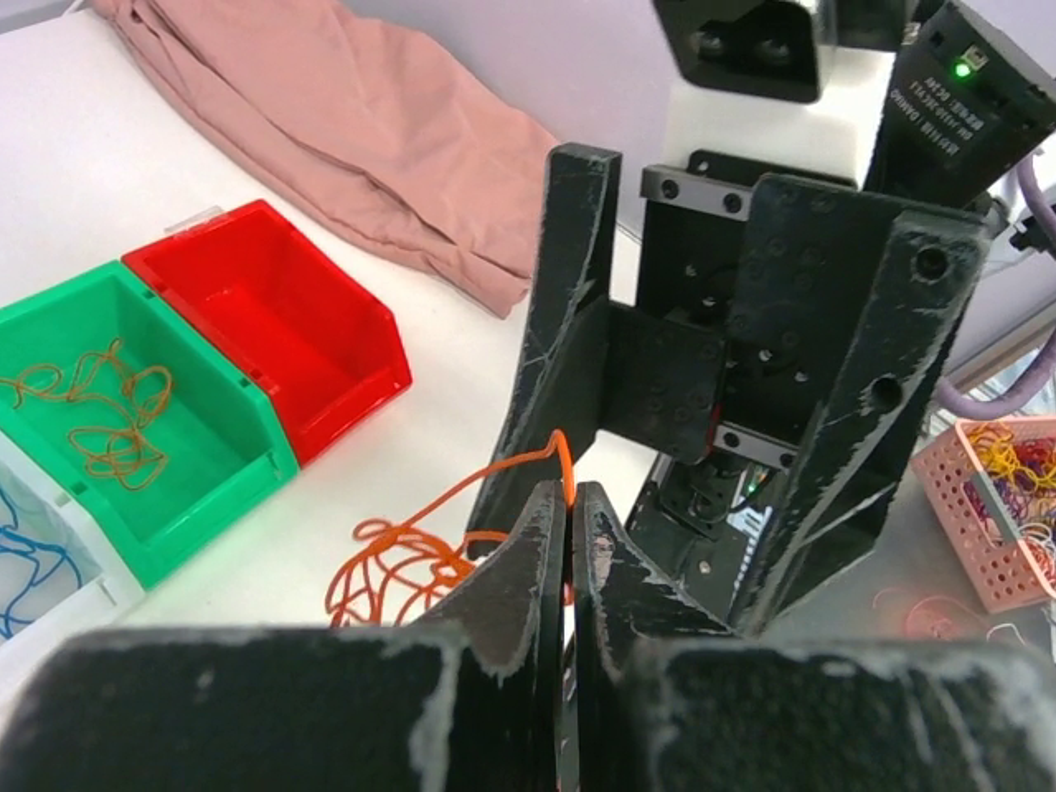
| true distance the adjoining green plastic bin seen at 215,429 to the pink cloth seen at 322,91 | 40.5 cm. |
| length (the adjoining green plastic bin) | 18.2 cm. |
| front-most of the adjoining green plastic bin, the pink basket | The adjoining green plastic bin. |
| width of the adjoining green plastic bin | 12.1 cm. |
